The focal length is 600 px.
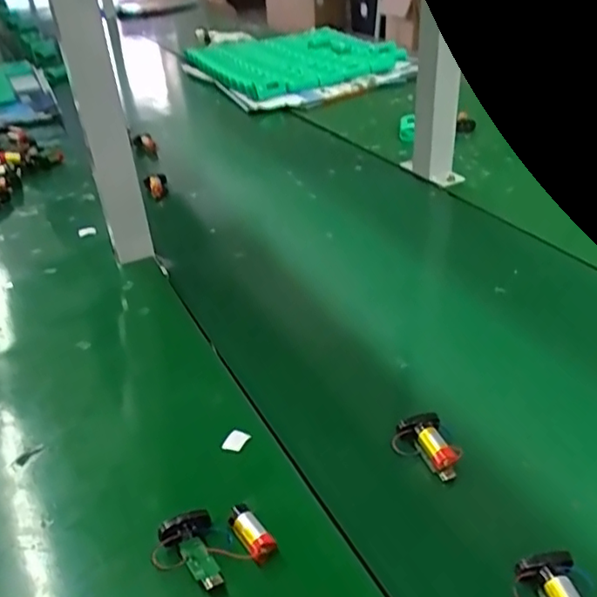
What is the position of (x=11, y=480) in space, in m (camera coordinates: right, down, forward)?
(-0.202, 0.128, 0.425)

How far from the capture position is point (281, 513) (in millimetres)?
423

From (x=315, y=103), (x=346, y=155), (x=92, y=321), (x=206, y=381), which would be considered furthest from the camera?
(x=315, y=103)

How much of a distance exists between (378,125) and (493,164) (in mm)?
269

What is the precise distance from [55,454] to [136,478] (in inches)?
2.64

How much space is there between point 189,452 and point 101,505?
7.2 centimetres

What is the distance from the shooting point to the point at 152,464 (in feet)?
1.496

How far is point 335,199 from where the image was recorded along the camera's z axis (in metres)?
0.834

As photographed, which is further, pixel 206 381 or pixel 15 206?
pixel 15 206

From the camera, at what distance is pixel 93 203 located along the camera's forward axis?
0.835 m

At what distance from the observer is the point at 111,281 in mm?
673

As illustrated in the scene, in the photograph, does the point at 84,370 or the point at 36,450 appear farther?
the point at 84,370

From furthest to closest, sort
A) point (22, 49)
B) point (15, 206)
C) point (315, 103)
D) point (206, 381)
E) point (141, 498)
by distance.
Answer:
1. point (22, 49)
2. point (315, 103)
3. point (15, 206)
4. point (206, 381)
5. point (141, 498)

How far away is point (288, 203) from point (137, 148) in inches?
16.39

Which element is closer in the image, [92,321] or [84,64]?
[84,64]

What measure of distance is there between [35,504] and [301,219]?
45.6 cm

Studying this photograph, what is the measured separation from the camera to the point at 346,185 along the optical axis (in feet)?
2.901

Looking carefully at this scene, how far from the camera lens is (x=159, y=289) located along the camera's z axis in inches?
25.69

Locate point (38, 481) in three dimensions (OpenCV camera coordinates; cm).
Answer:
(-18.4, 13.0, 42.9)

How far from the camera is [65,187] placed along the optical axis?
0.892m

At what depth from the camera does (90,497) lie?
424mm

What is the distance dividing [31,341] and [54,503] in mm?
215

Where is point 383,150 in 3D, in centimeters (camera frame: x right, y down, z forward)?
(13.6, -23.9, 96.9)
